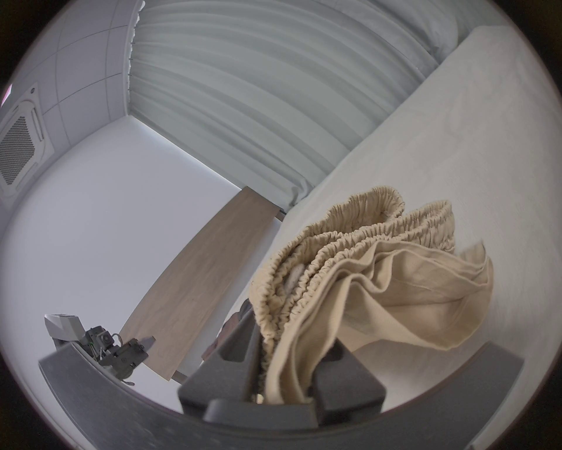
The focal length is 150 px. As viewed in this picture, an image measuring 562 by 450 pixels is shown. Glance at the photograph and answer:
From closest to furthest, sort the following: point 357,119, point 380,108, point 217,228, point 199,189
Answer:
point 380,108, point 357,119, point 217,228, point 199,189

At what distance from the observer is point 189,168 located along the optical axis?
4.161ft

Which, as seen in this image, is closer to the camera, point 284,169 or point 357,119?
point 357,119

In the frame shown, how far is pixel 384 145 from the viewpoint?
434mm

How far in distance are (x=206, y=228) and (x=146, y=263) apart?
1.595ft

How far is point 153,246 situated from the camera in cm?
86.4

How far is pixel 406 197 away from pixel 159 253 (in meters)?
1.26

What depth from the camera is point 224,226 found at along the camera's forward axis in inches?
43.15

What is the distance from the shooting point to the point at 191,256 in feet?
2.96

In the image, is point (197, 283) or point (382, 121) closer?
point (382, 121)

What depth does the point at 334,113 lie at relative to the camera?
2.305 ft

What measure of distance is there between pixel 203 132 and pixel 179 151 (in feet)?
1.42

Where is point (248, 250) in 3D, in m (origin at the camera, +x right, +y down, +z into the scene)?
(-0.232, 0.179, 1.083)

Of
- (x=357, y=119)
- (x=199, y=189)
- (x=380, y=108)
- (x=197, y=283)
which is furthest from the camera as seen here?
(x=199, y=189)

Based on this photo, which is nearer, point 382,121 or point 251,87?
point 382,121

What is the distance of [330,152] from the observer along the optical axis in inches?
34.61

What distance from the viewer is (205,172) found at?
1.32 metres

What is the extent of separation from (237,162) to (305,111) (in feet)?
2.22

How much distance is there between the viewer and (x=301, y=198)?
3.980 feet

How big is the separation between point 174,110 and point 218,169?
73.5cm

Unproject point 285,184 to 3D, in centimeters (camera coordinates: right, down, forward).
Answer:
(4.3, -32.5, 118.1)

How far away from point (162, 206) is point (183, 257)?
0.49 m

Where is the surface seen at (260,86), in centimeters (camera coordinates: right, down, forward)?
(-12.4, -86.4, 73.4)
